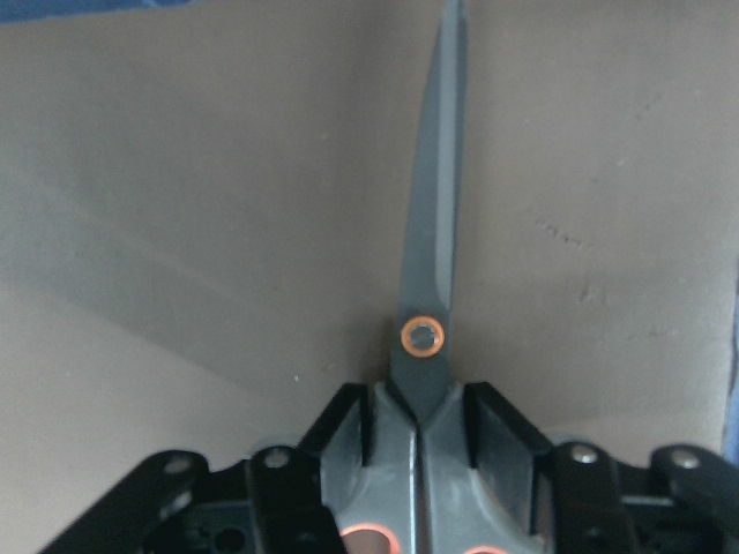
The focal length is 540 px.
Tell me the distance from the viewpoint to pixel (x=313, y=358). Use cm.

14.9 cm

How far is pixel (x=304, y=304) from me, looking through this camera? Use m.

0.145 m

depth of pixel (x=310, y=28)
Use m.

0.127 m

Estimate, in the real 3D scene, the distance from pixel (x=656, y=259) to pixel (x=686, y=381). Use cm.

3.8 cm

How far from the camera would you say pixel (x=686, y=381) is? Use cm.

15.1 cm

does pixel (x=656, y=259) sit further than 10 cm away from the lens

yep

